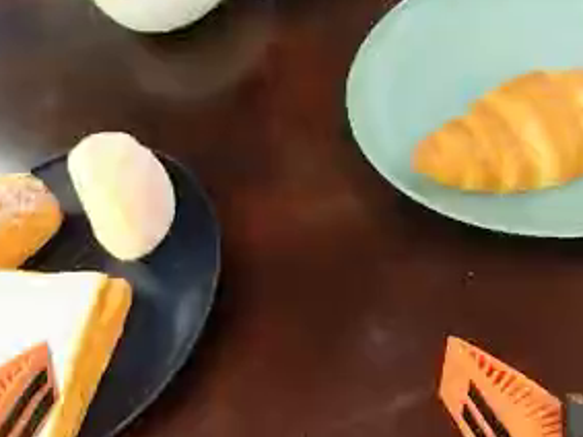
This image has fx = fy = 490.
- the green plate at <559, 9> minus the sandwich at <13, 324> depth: 9.7 centimeters
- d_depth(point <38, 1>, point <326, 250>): 27.8 centimeters
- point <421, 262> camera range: 30.7 centimeters
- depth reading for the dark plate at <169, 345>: 30.1 centimeters
